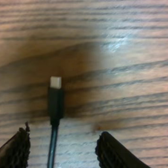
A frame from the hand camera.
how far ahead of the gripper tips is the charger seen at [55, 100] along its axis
Still 16 millimeters.
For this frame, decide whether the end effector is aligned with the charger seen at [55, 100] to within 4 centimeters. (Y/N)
Y.
